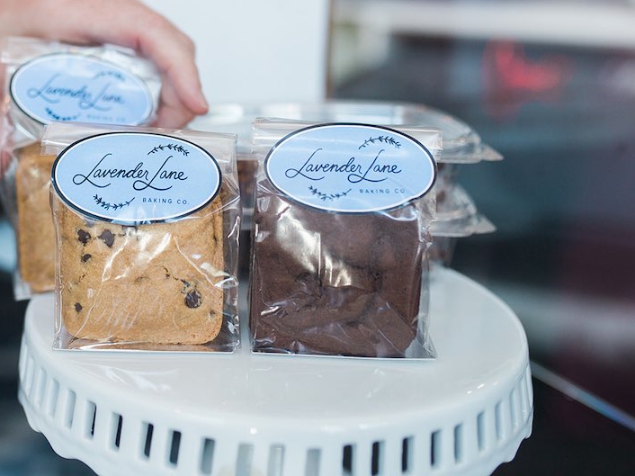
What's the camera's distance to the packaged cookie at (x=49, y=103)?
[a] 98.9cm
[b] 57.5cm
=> b
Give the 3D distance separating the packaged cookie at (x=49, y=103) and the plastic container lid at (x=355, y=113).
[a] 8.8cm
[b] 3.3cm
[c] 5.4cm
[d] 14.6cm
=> d
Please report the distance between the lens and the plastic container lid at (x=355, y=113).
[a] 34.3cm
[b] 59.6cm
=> b
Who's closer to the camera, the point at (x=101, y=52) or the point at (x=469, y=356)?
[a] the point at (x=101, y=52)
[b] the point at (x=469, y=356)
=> b
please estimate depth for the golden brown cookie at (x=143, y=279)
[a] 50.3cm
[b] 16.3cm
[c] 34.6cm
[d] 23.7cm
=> a
